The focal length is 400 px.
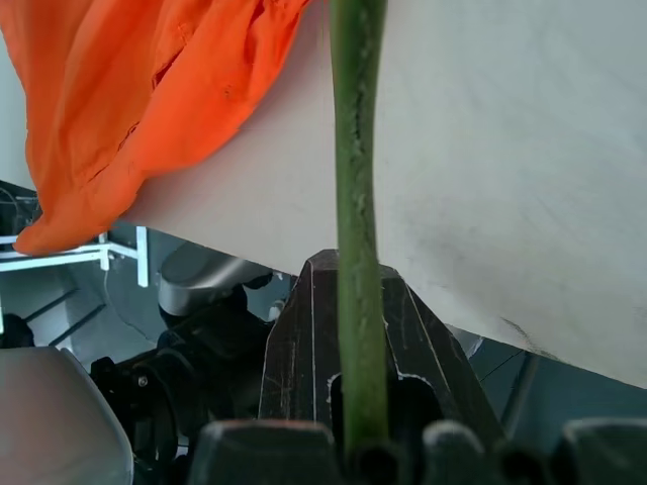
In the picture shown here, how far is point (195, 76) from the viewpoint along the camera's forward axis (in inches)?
5.99

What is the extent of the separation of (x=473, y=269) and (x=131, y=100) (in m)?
0.197

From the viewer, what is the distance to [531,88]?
0.105 m

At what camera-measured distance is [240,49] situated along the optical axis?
14.2 centimetres

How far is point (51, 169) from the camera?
10.38 inches

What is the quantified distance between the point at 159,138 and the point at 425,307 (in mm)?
146

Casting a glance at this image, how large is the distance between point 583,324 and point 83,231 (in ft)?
0.876

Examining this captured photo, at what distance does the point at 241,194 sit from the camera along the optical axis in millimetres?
182

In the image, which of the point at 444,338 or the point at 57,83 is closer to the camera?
the point at 444,338

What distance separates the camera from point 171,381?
30.7 centimetres

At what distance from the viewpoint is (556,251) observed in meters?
0.106

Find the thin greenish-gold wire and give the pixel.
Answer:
(357, 203)

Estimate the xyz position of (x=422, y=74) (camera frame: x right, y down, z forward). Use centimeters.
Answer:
(3.2, -5.2, 12.3)

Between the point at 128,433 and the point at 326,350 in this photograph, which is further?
the point at 128,433

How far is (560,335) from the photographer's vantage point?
0.109 metres

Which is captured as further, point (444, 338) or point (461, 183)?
point (461, 183)

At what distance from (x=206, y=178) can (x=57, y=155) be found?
0.409ft

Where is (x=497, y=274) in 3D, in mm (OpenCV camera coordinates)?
(53, 10, 117)
